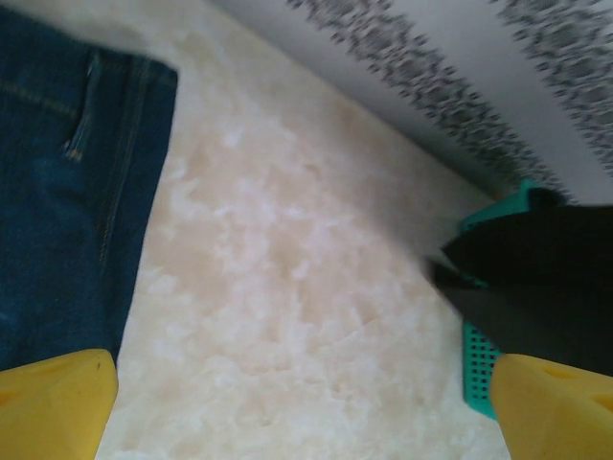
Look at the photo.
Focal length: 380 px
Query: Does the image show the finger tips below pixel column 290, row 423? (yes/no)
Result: no
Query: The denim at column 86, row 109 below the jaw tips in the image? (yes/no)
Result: no
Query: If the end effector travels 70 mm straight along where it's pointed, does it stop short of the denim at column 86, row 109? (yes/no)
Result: yes
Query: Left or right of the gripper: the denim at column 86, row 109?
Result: left
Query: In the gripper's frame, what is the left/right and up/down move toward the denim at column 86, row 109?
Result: 122 mm to the left, 42 mm up
